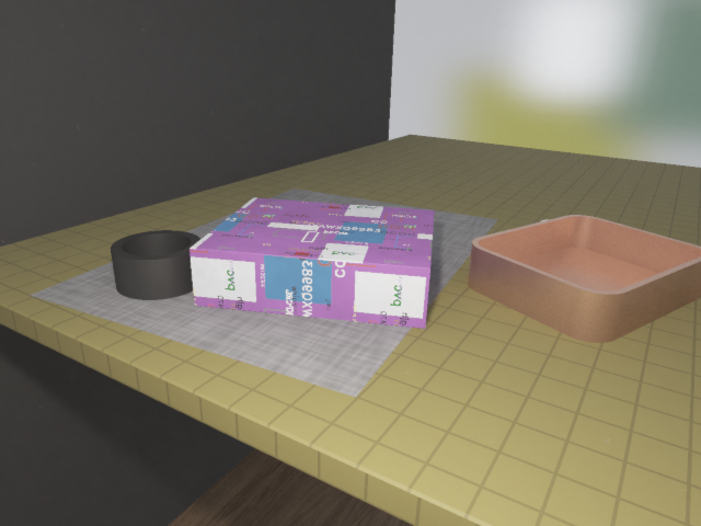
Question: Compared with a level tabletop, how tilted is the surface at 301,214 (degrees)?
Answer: 0 degrees

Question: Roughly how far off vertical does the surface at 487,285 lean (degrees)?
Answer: 0 degrees

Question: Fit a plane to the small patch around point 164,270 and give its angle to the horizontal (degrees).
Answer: 90 degrees

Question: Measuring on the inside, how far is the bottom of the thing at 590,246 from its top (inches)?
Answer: 2 inches

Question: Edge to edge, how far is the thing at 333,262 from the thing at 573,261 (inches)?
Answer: 2 inches

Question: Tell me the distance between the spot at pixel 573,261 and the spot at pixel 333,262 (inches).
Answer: 14 inches

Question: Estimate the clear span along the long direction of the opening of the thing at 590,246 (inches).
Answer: 9 inches

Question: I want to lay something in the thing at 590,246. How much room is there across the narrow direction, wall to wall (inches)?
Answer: 7 inches

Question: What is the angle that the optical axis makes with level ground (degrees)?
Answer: 22 degrees

